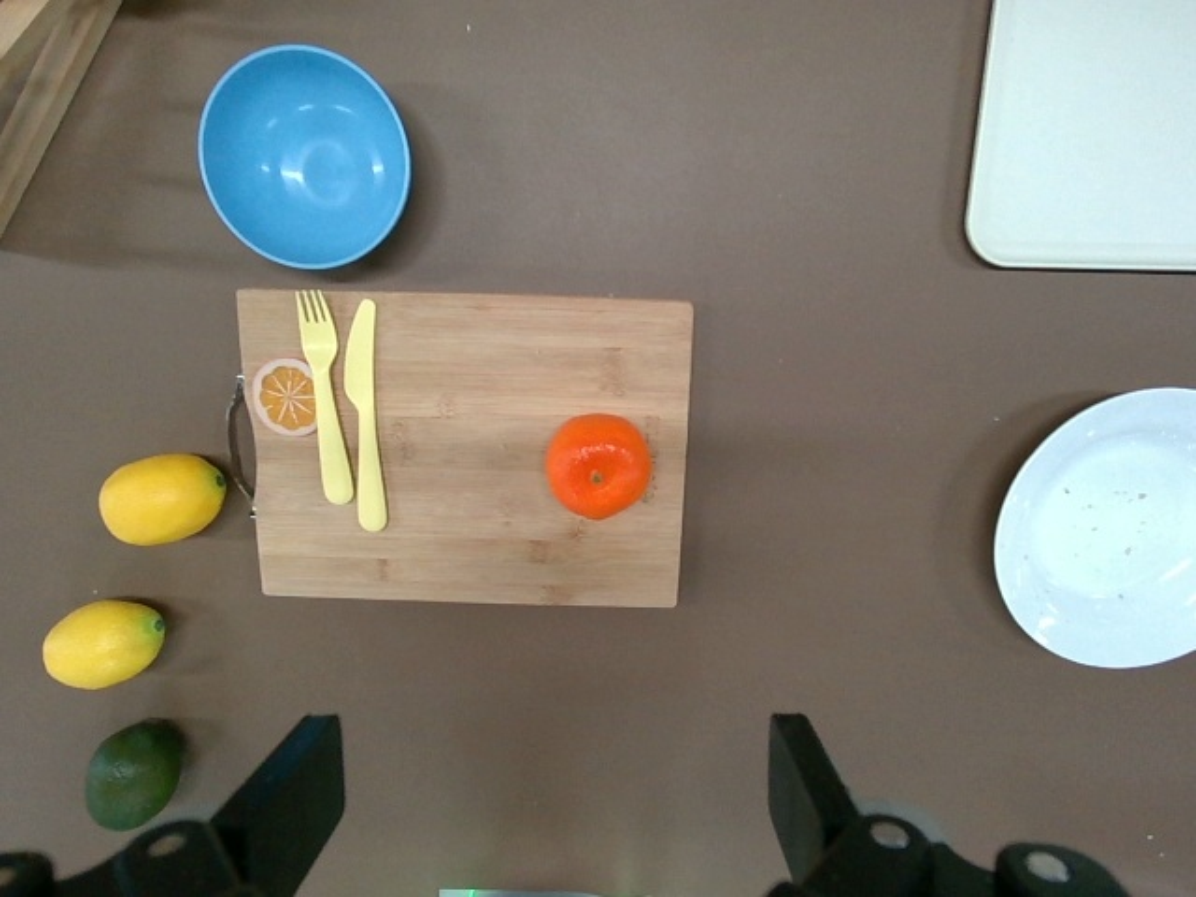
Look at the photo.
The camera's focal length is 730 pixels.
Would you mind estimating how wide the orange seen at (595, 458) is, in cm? 7.2 centimeters
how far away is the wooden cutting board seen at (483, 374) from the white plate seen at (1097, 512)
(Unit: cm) 49.0 centimeters
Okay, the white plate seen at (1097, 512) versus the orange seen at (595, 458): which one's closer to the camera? The orange
